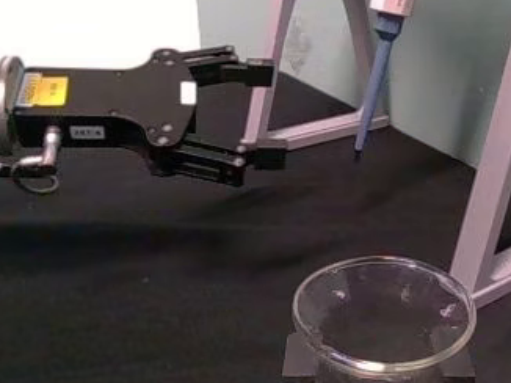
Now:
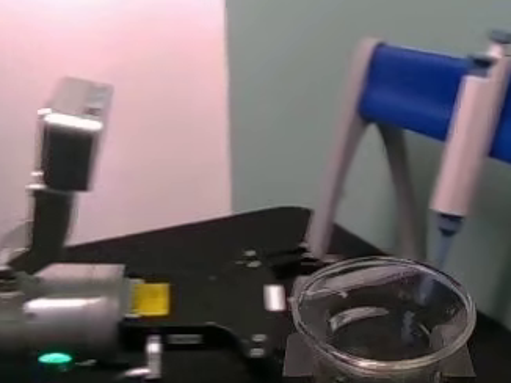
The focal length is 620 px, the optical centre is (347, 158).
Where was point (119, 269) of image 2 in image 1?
[8, 57]
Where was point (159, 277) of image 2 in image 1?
[58, 71]
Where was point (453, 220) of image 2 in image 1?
[391, 20]
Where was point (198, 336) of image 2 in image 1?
[101, 129]
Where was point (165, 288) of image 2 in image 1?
[64, 81]
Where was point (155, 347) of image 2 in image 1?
[52, 137]
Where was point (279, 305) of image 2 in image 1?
[192, 99]
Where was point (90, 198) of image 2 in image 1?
hidden
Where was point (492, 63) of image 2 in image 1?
out of view
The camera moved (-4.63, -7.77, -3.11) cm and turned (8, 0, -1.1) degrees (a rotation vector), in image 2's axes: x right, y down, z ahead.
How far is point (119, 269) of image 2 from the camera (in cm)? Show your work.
Same point in image 1: (8, 57)
Lens distortion: small
With the camera's turn undone = (8, 57) rotated by (-8, 0, 1.1) degrees = (14, 138)
Disparity in y = 138 - 269 = -131 px
Pixels from centre = 138 - 158 = -20 px
Depth = (focal length × move down - pixels from centre × move ahead) / disparity = (620 × (-7.77) - (-20) × (-3.11)) / (-131) = (-4817.4 - 62.2) / (-131) = -4879.6 / (-131) = 37.2 cm
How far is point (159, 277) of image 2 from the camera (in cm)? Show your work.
Same point in image 1: (58, 71)
Lens distortion: small
With the camera's turn undone = (58, 71) rotated by (-8, 0, 1.1) degrees = (62, 153)
Disparity in y = 153 - 277 = -124 px
Pixels from centre = 153 - 158 = -5 px
Depth = (focal length × move down - pixels from centre × move ahead) / disparity = (620 × (-7.77) - (-5) × (-3.11)) / (-124) = (-4817.4 - 15.55) / (-124) = -4832.95 / (-124) = 39.0 cm
